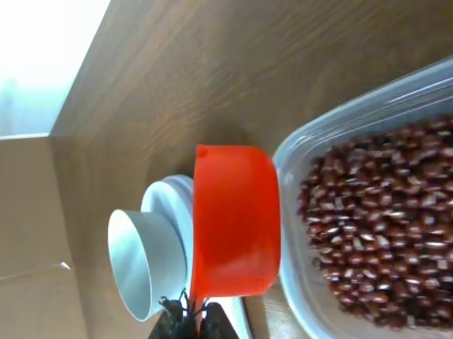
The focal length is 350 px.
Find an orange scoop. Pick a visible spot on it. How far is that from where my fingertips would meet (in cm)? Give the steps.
Where the fingertips would meet: at (199, 319), depth ≈ 9.5 cm
Orange scoop: at (236, 176), depth ≈ 10.6 cm
Ahead = object depth - fingertip depth = 10.6 - 9.5 = 1.1 cm
Right of the fingertips ≈ 1.1 cm
Down from the fingertips ≈ -3.9 cm
Distance = √(ahead² + right² + down²) = √(1.1² + 1.1² + (-3.9)²) = 4.2 cm
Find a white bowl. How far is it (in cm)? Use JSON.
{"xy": [145, 246], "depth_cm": 32.5}
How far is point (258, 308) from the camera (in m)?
0.332
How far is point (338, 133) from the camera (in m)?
0.160
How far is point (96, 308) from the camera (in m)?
0.914
